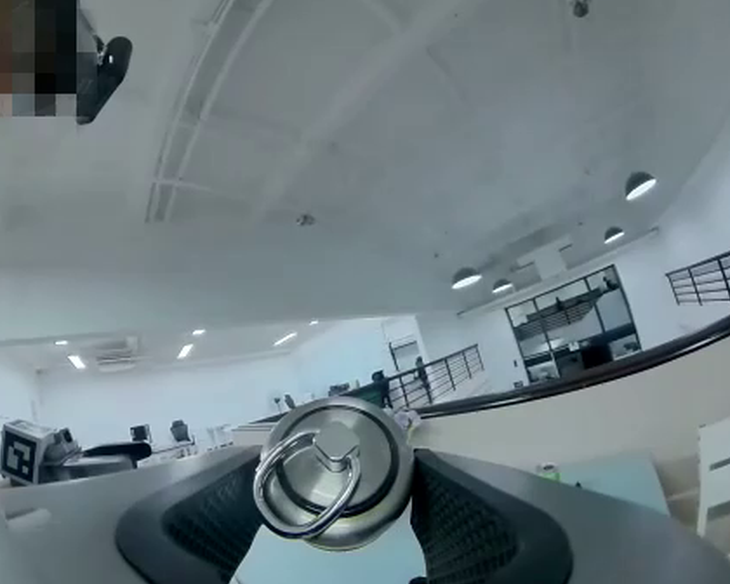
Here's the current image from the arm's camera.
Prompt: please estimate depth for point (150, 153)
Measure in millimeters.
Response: 1754 millimeters

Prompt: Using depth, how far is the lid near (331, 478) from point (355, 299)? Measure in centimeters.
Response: 442.5 centimeters

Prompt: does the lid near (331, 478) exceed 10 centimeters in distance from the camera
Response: no

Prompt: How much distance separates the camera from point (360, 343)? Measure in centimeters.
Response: 621.3 centimeters

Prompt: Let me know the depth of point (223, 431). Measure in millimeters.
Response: 5232 millimeters

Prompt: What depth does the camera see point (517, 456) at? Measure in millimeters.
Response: 761 millimeters

